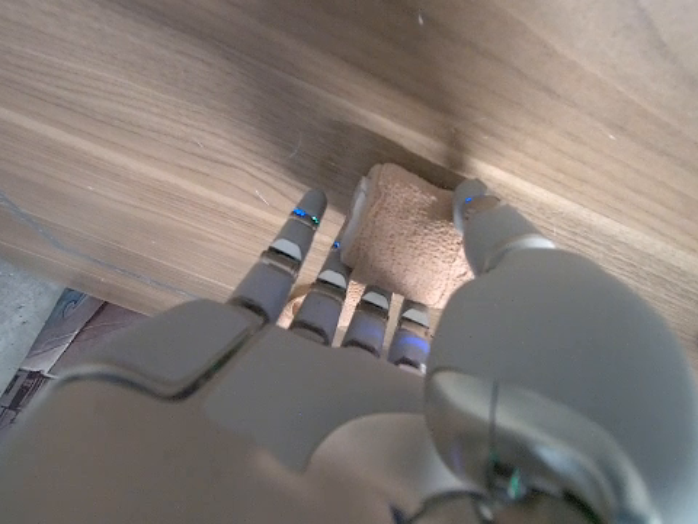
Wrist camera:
From where the camera is, is the spot at pixel (x=60, y=64) the more distant one compared to the spot at pixel (x=210, y=235)?
No

Give me the depth of the spot at pixel (x=615, y=251). [millimeters] No need to be exact.
It's about 159 mm away.

Please determine how far apart the spot at pixel (x=615, y=251) and the spot at pixel (x=396, y=50) are. [millimeters] No need to be exact.
Estimated: 146 mm.

What's the z-distance of the spot at pixel (x=396, y=50) from the camera, in millimeters? No need to be exact.
Estimated at 121 mm.

